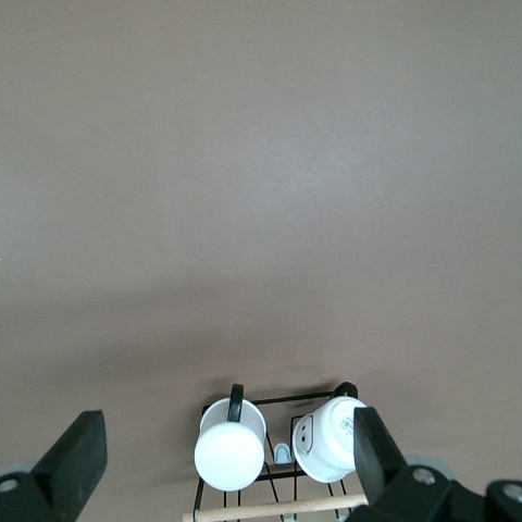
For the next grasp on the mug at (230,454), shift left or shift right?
Left.
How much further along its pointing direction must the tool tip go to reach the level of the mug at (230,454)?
Approx. 0.338 meters.
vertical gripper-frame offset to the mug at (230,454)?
0.221 meters down.
